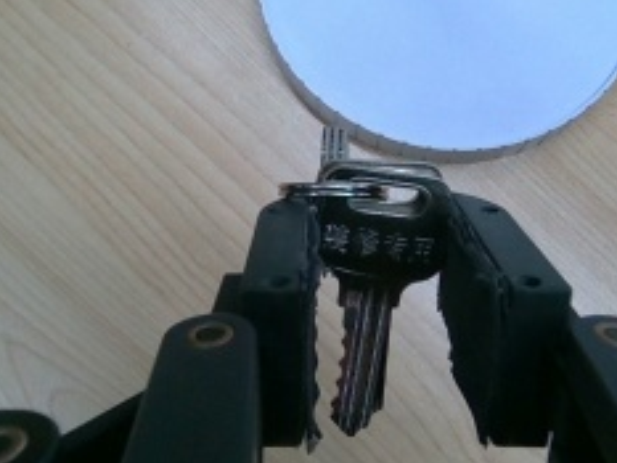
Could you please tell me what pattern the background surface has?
It has a light wood-grain pattern.
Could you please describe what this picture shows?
A black two-jawed gripper is around a dark-headed key on a metal ring, above a light wooden surface with a round, pale bluish-white object nearby.
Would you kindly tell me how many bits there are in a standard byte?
Eight bits
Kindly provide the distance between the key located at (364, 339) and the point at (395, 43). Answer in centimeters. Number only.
16.6
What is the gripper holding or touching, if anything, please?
Keys on a metal ring
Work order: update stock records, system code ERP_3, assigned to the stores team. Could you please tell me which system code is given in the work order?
ERP_3
